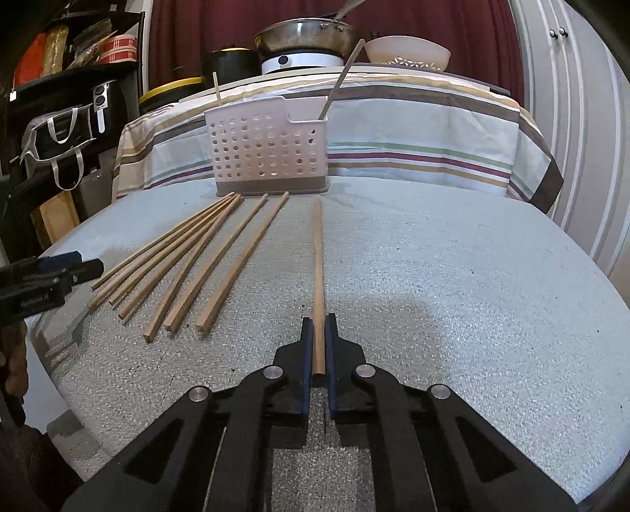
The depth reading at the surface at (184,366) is 0.112m.
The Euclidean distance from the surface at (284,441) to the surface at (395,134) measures 0.522m.
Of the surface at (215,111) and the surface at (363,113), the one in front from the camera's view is the surface at (215,111).
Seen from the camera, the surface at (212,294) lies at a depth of 0.155m.
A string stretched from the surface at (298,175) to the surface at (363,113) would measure 0.238m.
